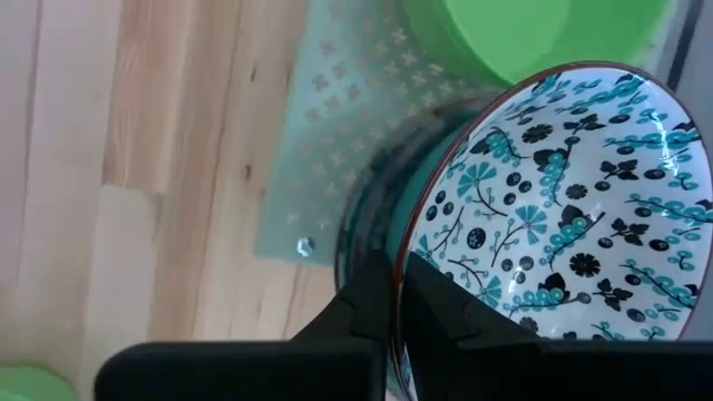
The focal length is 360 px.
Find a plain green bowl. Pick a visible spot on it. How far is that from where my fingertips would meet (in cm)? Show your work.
Where the fingertips would meet: pixel (391, 265), depth ≈ 10.9 cm
Plain green bowl: pixel (496, 40), depth ≈ 17.9 cm
Forward = object depth - fingertip depth = 17.9 - 10.9 = 7.0 cm
Right of the fingertips ≈ 5.9 cm
Down from the fingertips ≈ -10.0 cm
Distance = sqrt(forward^2 + right^2 + down^2) = sqrt(7.0^2 + 5.9^2 + (-10.0)^2) = 13.6 cm
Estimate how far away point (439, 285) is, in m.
0.080
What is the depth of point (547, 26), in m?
0.187
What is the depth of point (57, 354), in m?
0.276
